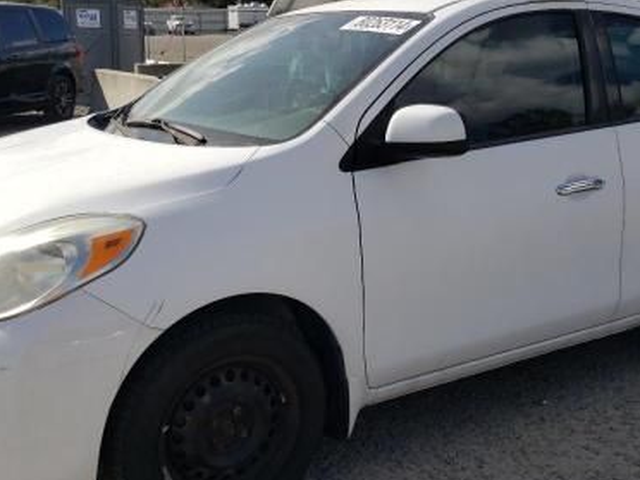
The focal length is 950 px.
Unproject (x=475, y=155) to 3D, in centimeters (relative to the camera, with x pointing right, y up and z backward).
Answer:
(56, 30, -339)

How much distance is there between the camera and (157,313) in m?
2.69

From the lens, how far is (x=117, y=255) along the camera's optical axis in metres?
2.67

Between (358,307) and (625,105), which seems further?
(625,105)

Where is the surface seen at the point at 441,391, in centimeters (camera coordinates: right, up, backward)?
(54, -68, -420)

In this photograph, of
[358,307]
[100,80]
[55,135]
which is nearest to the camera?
[358,307]

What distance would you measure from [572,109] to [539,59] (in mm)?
236

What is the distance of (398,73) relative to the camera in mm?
3296

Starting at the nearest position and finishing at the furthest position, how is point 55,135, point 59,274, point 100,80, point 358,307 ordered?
1. point 59,274
2. point 358,307
3. point 55,135
4. point 100,80

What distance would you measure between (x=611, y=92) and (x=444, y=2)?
2.61ft

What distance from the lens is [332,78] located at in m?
3.39

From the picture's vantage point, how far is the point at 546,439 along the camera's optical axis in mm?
3721

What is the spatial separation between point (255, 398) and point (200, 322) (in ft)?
1.10

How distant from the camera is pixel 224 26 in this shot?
60881mm

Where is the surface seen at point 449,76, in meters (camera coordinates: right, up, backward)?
(0.47, 0.59, -3.44)

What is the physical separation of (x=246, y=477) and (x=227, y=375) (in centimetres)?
37

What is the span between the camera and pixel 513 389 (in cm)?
421

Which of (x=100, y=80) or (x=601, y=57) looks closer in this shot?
(x=601, y=57)

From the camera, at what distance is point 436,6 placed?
3.62 meters

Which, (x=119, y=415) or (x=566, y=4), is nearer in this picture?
(x=119, y=415)

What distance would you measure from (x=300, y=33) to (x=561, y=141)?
1.14m

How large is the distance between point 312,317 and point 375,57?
97cm

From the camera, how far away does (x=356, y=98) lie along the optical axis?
3215 millimetres
